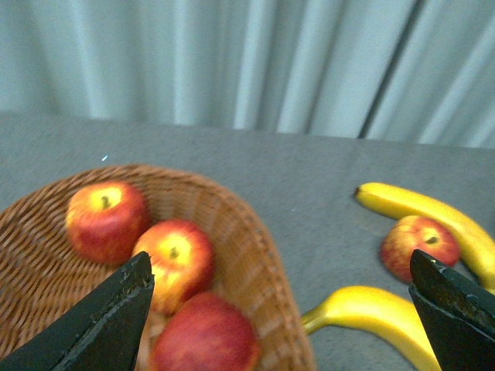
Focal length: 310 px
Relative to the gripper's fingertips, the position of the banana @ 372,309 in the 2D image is lower.
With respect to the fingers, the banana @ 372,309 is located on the right.
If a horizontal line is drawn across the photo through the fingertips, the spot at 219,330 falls below it.
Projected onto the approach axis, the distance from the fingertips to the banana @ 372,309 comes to 104 millimetres.
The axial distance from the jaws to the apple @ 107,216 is 123 millimetres.
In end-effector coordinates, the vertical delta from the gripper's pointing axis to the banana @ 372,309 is 162 millimetres down.
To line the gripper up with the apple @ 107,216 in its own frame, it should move 122 millimetres to the left and 75 millimetres down.
